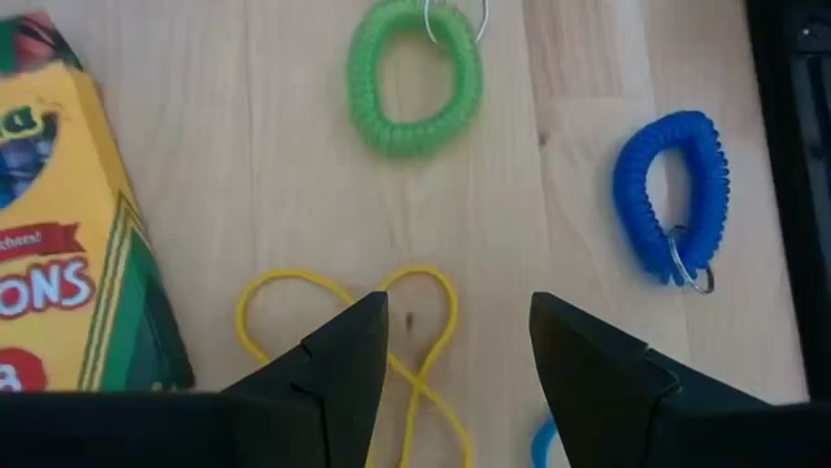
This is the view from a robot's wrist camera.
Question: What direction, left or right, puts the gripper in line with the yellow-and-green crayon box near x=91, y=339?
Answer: Left

